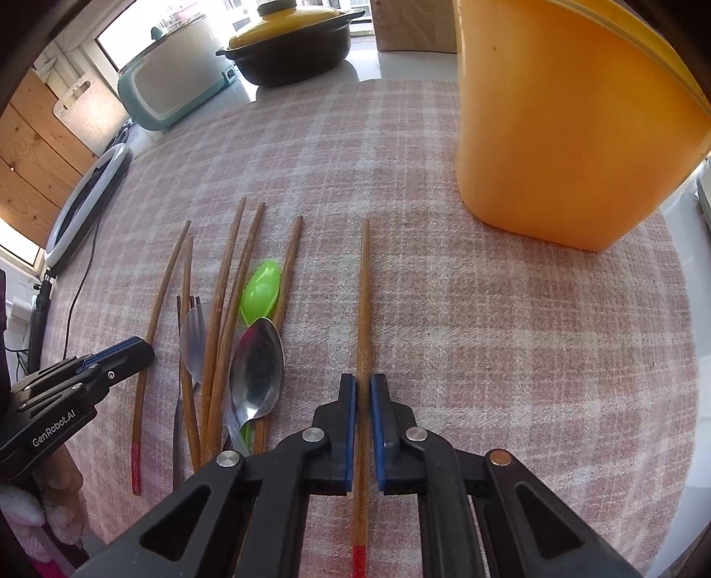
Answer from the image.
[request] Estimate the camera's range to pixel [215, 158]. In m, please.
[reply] From the look of it, pixel [215, 158] is 0.208 m from the camera.
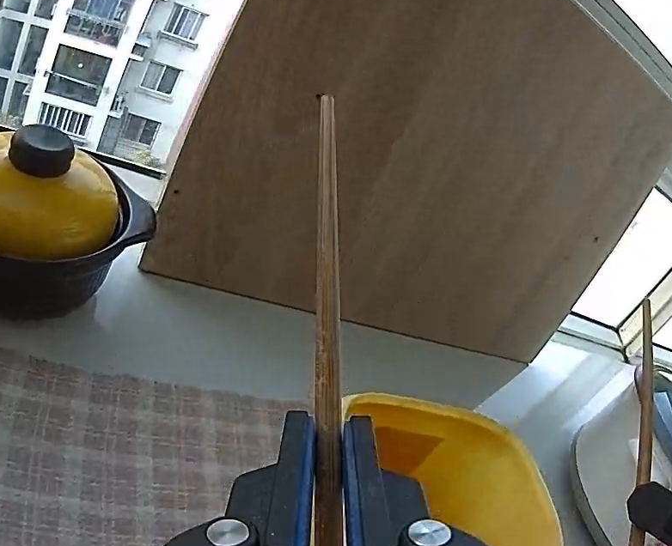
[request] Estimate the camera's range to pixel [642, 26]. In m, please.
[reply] From the look of it, pixel [642, 26] is 0.578 m from the camera.
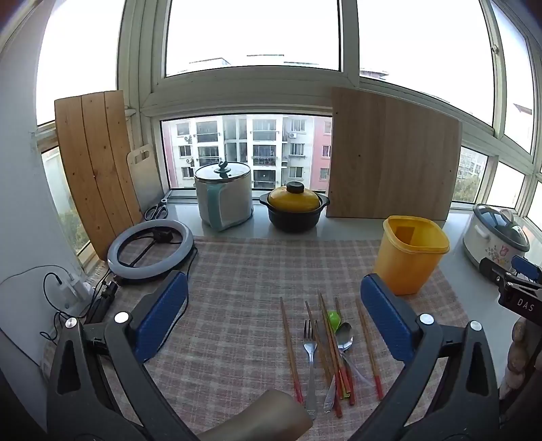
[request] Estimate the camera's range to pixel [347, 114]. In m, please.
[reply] From the look of it, pixel [347, 114] is 0.535 m from the camera.
